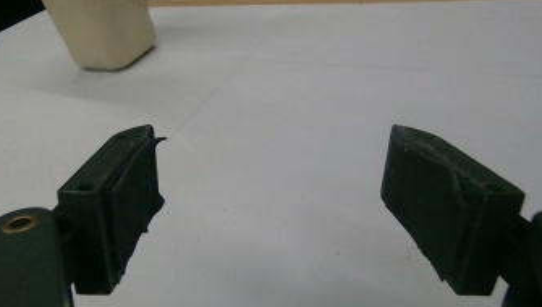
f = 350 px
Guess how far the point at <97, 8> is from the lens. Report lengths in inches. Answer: It's about 12.6 in away.
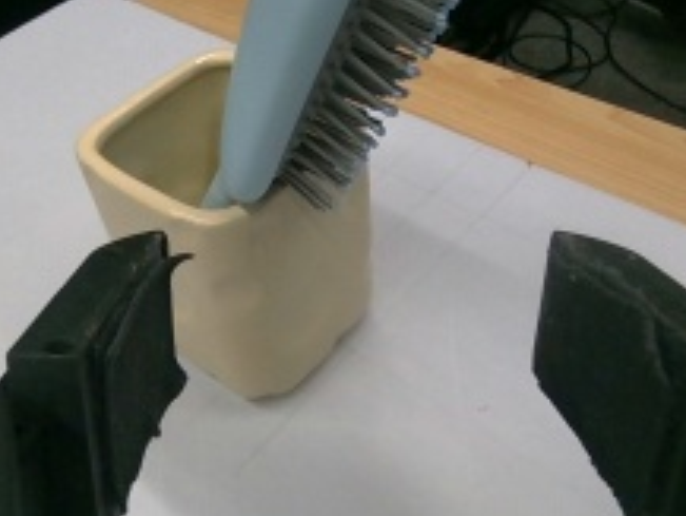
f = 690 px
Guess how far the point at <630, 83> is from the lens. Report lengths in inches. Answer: It's about 61.7 in away.
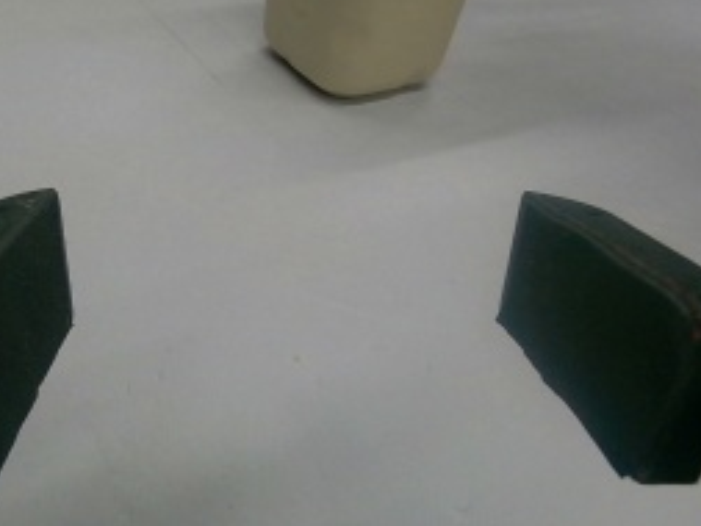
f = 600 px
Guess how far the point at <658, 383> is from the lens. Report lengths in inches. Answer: It's about 3.3 in away.
